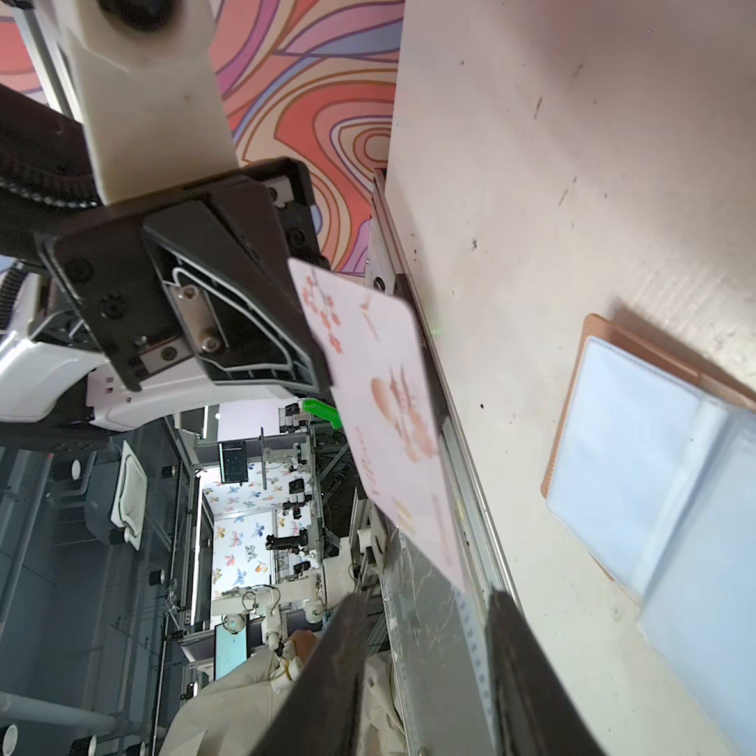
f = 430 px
Exercise: find the lateral displacement from the fingertips to the white credit card @ (361, 322). Measure in cm. Positive means right.
Answer: -1.8
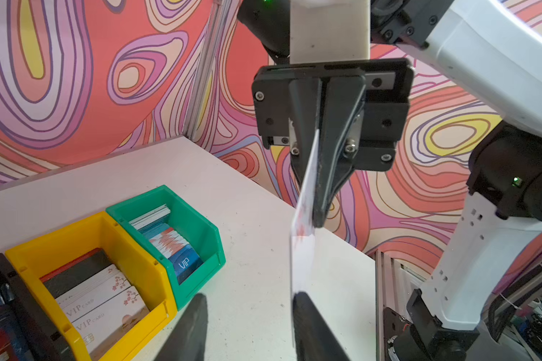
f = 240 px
Exercise: find the lateral displacement from the fingertips to the green bin @ (193, 226). Measure in cm. Use signs: + is right.
Answer: -10.5
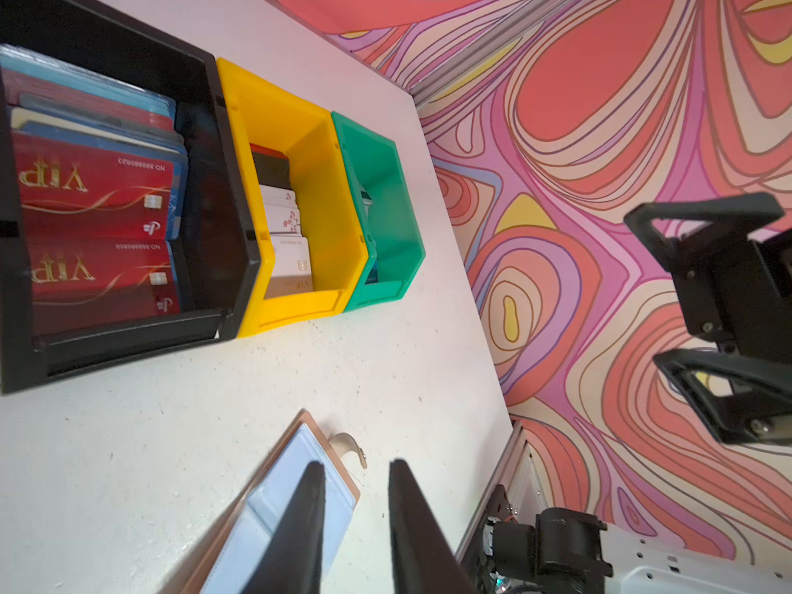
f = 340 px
Exercise: find the lateral displacement from the fingertips to the black bin @ (55, 21). Measure in cm. Positive means right.
Answer: -16.0
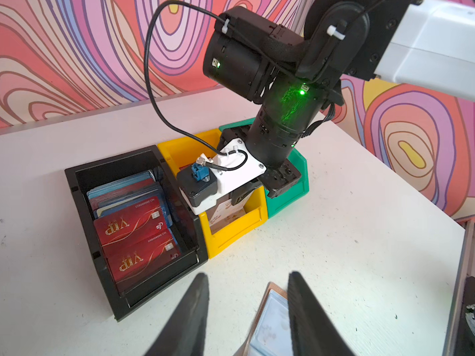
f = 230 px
Exercise: find the lateral displacement from the fingertips to the yellow bin @ (180, 151). Measure in cm. Positive means right.
Answer: -11.9
